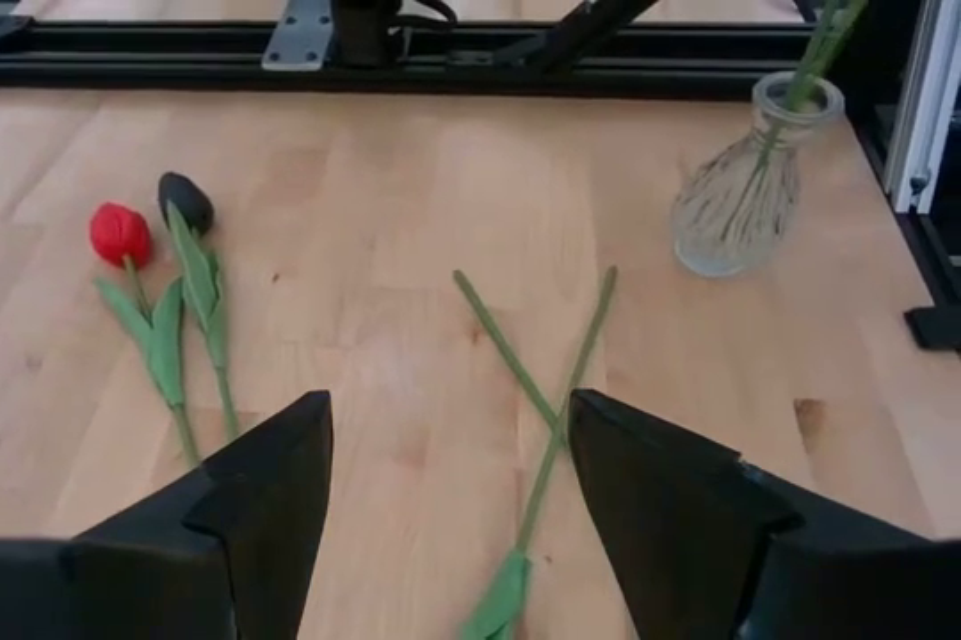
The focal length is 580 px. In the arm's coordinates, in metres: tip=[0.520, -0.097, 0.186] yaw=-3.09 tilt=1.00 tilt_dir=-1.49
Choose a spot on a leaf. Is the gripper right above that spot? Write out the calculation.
Leaf: at (164, 358)
Spot straight below the gripper: (435, 618)
Error right in the image ≈ -0.150 m
Error up in the image ≈ 0.133 m
Image right, in the arm's axes = (cos(yaw), sin(yaw)) = (cos(-3.09), sin(-3.09)) = (-0.999, -0.052)
Image up, in the arm's axes = (-sin(yaw), cos(yaw)) = (0.052, -0.999)
Move = error right × image right + error up × image up = -0.150 × (-0.999, -0.052) + 0.133 × (0.052, -0.999) = (0.157, -0.125) m
Target = tip + move = (0.520, -0.097) + (0.157, -0.125) = (0.677, -0.222) m
Length of the move = √(0.157² + (-0.125)²) = 0.201 m
Lined up (within 0.02 m)? 0.201 ≥ 0.02, so no
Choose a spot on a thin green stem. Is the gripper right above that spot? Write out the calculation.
Thin green stem: at (219, 370)
Spot straight below the gripper: (435, 618)
Error right in the image ≈ -0.119 m
Error up in the image ≈ 0.129 m
Image right, in the arm's axes = (cos(yaw), sin(yaw)) = (cos(-3.09), sin(-3.09)) = (-0.999, -0.052)
Image up, in the arm's axes = (-sin(yaw), cos(yaw)) = (0.052, -0.999)
Move = error right × image right + error up × image up = -0.119 × (-0.999, -0.052) + 0.129 × (0.052, -0.999) = (0.126, -0.123) m
Target = tip + move = (0.520, -0.097) + (0.126, -0.123) = (0.646, -0.220) m
Length of the move = √(0.126² + (-0.123)²) = 0.176 m
Lined up (within 0.02 m)? 0.176 ≥ 0.02, so no
